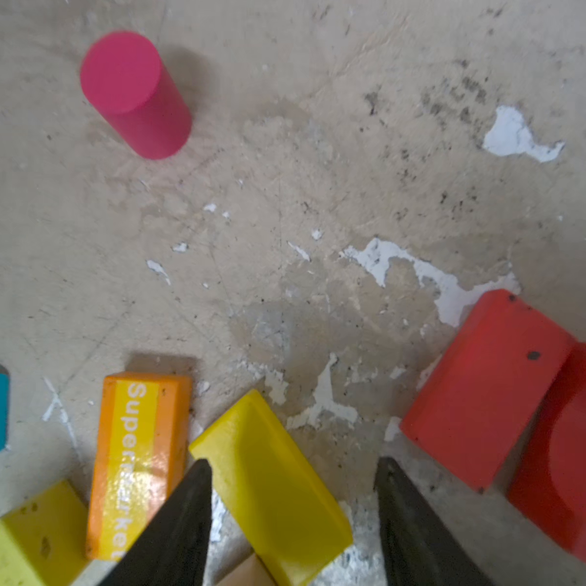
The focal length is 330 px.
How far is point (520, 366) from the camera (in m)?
0.112
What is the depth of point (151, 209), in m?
0.141
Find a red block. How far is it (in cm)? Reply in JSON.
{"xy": [484, 387], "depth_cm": 11.2}
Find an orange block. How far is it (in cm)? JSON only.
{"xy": [138, 456], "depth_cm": 11.7}
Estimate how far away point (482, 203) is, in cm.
13.4
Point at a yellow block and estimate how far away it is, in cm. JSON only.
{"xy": [271, 488], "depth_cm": 11.4}
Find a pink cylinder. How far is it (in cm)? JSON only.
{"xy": [133, 94], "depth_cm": 11.4}
